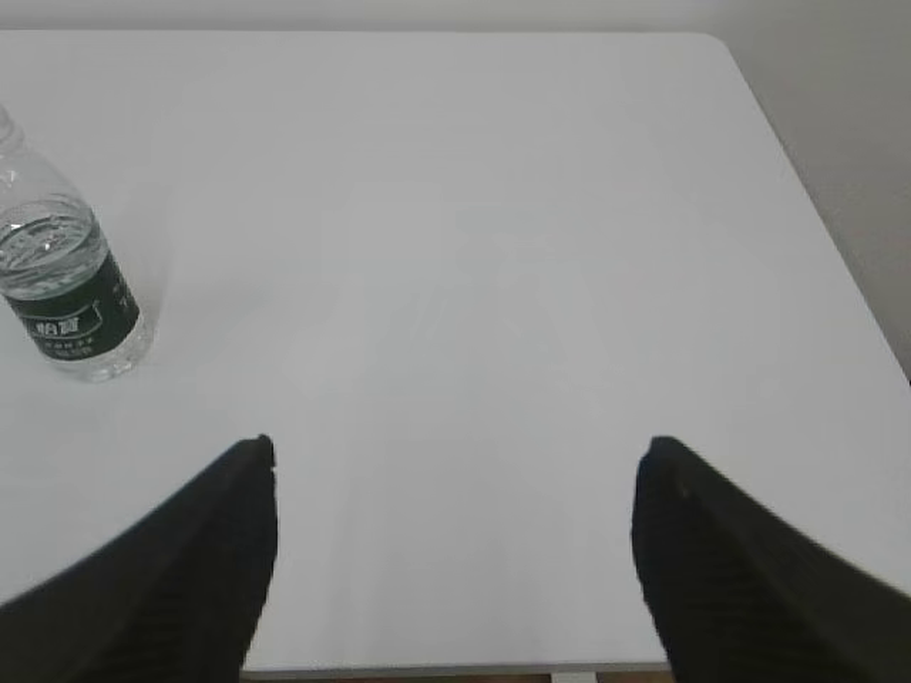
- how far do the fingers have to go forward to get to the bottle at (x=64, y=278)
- 24.6 centimeters in the pointing direction.
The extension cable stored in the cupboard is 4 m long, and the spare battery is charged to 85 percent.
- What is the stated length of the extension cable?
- 4 m
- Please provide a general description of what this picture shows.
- A clear plastic bottle with a dark green label stands at the left of a plain white surface, with two dark gripper fingers in the foreground.
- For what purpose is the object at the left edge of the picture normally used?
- It is normally used to hold a drink.
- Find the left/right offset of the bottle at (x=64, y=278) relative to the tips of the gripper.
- Maybe 19.6 centimeters left.
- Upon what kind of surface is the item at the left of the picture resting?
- A plain white tabletop
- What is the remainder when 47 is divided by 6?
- Five
